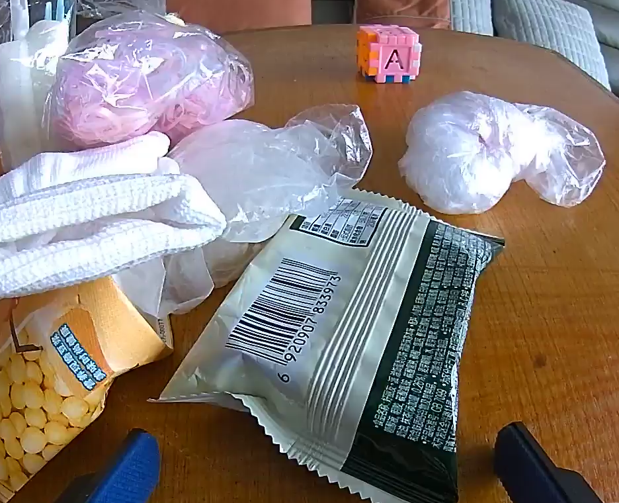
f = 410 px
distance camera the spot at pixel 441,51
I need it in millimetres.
344

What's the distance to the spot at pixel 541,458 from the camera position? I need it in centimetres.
7.1

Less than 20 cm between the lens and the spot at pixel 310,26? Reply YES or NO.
NO

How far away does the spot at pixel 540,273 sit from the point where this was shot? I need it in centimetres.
13.9

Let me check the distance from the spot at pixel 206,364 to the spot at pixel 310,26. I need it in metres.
0.424

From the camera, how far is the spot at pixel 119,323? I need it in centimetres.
9.2

